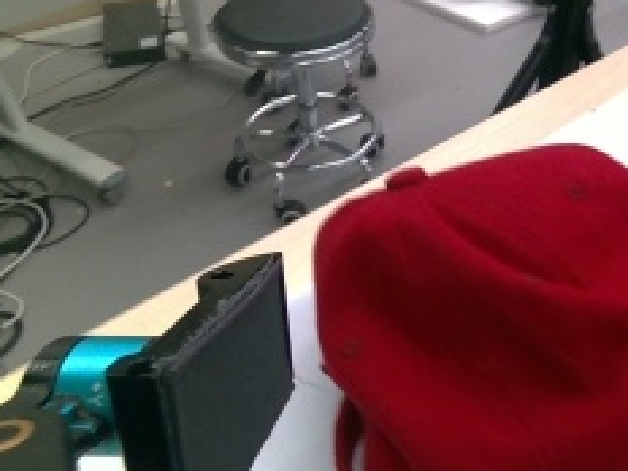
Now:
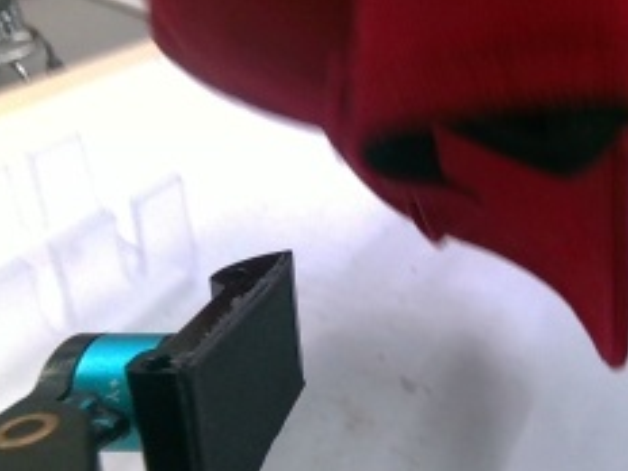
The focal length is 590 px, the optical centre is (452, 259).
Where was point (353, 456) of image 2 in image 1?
out of view
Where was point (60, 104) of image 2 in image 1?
hidden
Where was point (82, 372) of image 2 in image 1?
on the gripper
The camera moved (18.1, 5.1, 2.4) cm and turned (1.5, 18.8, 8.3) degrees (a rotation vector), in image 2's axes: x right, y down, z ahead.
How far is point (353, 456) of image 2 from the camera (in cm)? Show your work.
In image 1: out of view, so can't triangulate
Depth by eye: about 25.4 cm
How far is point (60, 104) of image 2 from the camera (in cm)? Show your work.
In image 1: hidden, so can't triangulate
Depth by eye: about 42.4 cm
